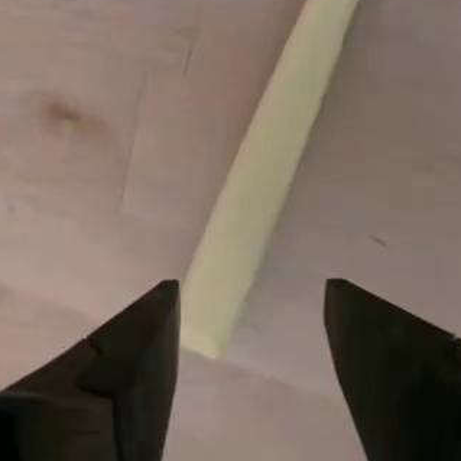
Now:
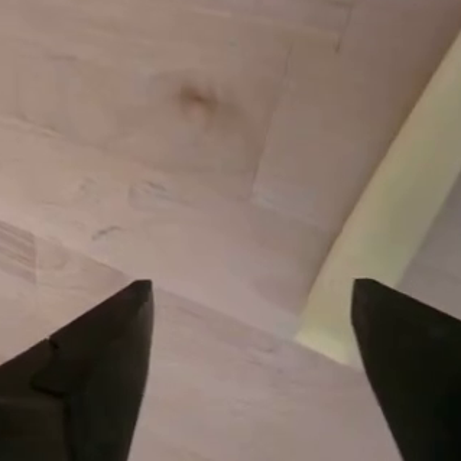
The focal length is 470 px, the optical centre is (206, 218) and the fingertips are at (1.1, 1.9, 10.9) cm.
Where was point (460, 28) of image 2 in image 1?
[280, 54]
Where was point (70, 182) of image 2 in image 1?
out of view
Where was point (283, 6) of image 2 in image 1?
[137, 31]
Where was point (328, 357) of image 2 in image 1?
[195, 352]
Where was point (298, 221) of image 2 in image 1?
[165, 226]
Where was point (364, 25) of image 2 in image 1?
[205, 49]
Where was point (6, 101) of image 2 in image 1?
out of view
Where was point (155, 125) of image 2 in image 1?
[25, 140]
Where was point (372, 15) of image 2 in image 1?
[210, 40]
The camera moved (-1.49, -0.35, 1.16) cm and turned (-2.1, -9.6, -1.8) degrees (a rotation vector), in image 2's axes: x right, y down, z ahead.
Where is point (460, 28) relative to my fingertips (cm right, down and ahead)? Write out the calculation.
Match in image 1: (280, 54)
Lens distortion: small
With the camera's turn undone = (280, 54) rotated by (2.1, 9.6, 1.8) degrees = (371, 31)
Parallax in x = 371 - 460 = -89 px
Pixels from centre = 371 - 206 = 165 px
Depth = (focal length · move right - pixels from centre · move ahead) / parallax = (470 · (-1.49) - 165 · 1.16) / (-89) = (-700.3 - 191.4) / (-89) = -891.7 / (-89) = 10.0 cm
Right of the camera = (x - centre x) · depth / focal length = (460 - 206) · 10.0 / 470 = 5.4 cm
Down from the camera = (y - centre y) · depth / focal length = (28 - 218) · 10.0 / 470 = -4.0 cm
From the fingertips = (right, down, depth) - fingertips = (5.4, -4.0, 10.0) - (1.1, 1.9, 10.9) = (4.3, -5.9, -0.9) cm
Between the fingers? no
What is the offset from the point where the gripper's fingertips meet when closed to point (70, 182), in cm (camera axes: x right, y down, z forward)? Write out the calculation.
Match in image 1: out of view, so can't triangulate
Depth by eye ≈ 16.5 cm
Right of the camera = (x - centre x) · depth / focal length = (70 - 206) · 16.5 / 470 = -4.8 cm
Down from the camera = (y - centre y) · depth / focal length = (182 - 218) · 16.5 / 470 = -1.3 cm
From the fingertips = (right, down, depth) - fingertips = (-4.8, -1.3, 16.5) - (1.1, 1.9, 10.9) = (-5.9, -3.2, 5.6) cm
Between the fingers? no
